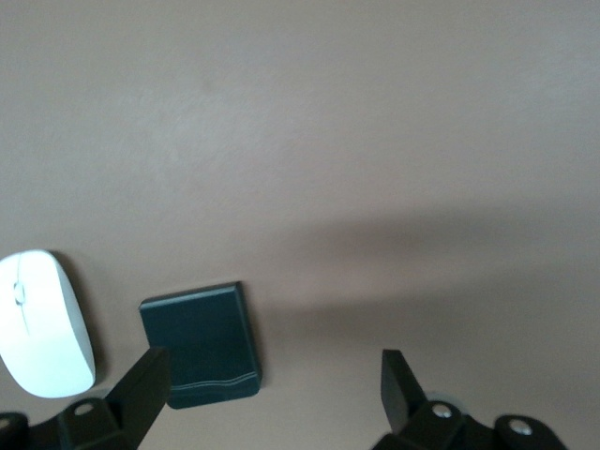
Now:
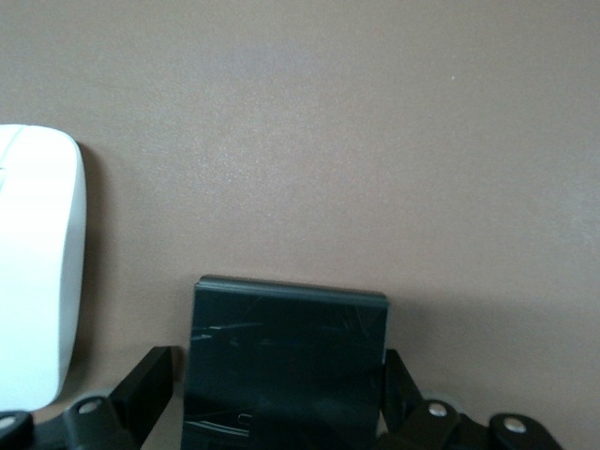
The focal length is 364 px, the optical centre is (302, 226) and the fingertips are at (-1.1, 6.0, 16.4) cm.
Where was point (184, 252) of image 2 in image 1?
[134, 287]
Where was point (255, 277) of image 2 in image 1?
[184, 289]
